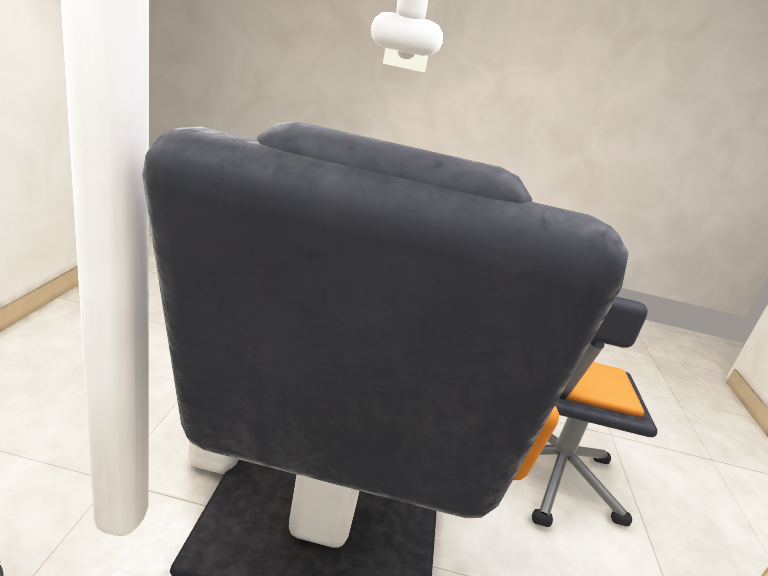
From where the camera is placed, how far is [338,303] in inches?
40.75

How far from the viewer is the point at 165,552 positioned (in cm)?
200.2

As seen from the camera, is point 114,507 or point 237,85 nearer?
point 114,507

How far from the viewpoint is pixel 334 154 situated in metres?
0.954

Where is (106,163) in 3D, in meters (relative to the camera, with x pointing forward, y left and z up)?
(1.027, 0.534, 0.240)

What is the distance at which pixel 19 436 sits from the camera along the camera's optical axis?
7.719 ft

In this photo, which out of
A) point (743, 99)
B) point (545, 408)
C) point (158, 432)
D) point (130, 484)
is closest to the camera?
point (545, 408)

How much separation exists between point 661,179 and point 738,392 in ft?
6.914

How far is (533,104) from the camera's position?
492.0 cm

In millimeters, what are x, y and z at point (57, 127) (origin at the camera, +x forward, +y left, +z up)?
(3053, 1869, 919)

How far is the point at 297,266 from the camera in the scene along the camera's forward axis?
998 mm

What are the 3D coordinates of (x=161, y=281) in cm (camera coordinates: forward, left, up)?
(112.5, 46.9, 1.4)

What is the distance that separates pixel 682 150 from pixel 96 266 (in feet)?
17.009

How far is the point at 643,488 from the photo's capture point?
282.7cm

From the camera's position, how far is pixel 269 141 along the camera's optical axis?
966mm

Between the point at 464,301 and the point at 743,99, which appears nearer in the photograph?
the point at 464,301

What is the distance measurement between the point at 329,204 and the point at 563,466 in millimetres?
2210

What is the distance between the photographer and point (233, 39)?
5.073m

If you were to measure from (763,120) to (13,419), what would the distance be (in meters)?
5.896

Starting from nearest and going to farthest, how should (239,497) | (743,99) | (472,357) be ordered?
1. (472,357)
2. (239,497)
3. (743,99)

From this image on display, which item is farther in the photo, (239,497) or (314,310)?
(239,497)

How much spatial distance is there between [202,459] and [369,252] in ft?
5.800

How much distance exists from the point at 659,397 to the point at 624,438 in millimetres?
701
